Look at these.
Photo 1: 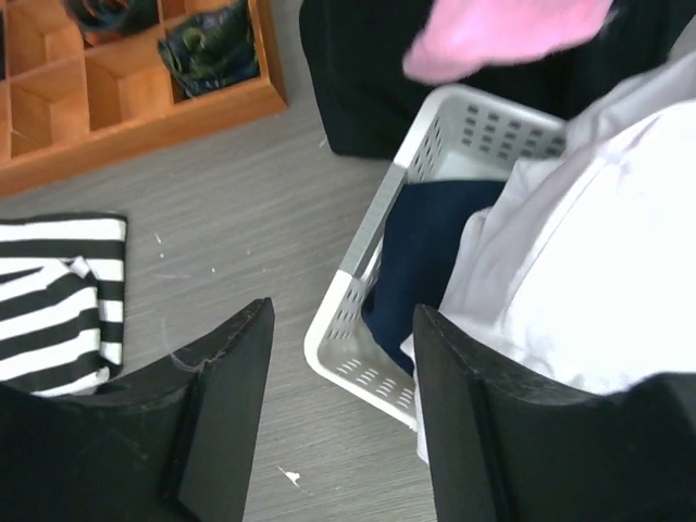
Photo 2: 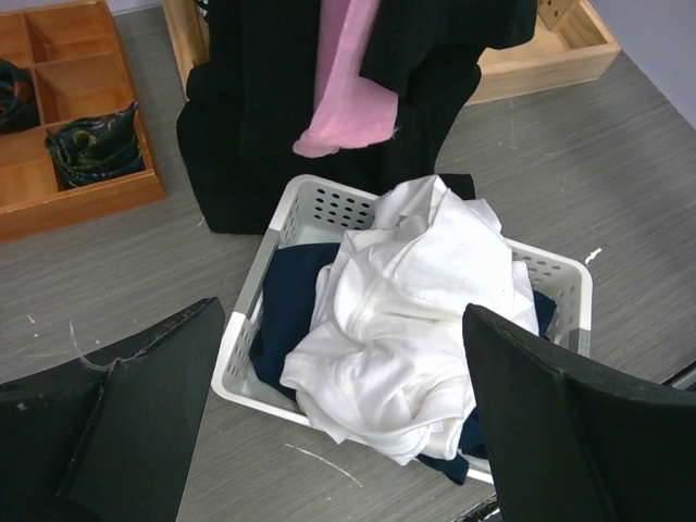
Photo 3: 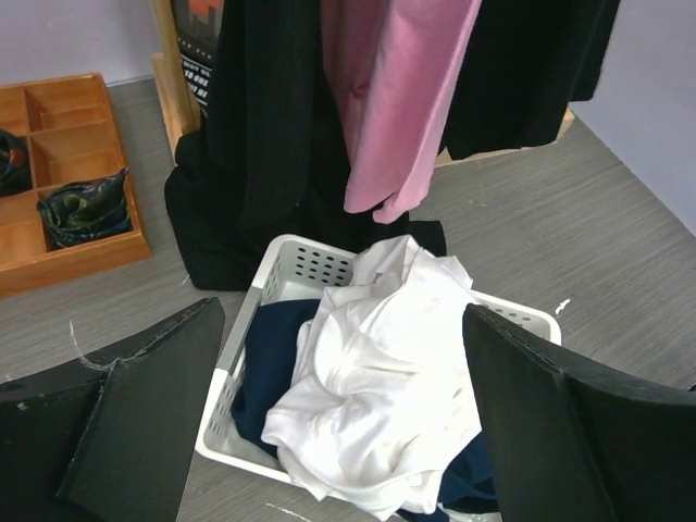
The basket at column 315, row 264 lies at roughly 445 millimeters from the camera.
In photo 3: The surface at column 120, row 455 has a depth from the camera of 83 millimeters.
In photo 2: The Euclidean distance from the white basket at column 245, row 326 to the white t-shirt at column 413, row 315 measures 137 millimeters.
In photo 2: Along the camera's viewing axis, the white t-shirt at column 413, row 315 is 325 millimeters out.
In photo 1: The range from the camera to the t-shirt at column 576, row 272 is 158 millimeters.
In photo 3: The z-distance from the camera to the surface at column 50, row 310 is 432 millimeters.
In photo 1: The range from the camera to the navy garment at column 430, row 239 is 288 millimeters.
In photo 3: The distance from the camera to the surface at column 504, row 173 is 626 millimeters.
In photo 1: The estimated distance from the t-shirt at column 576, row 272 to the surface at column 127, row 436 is 155 millimeters.
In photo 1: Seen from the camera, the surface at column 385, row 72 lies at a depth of 321 millimeters.
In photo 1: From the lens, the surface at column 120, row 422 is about 50 millimeters away.
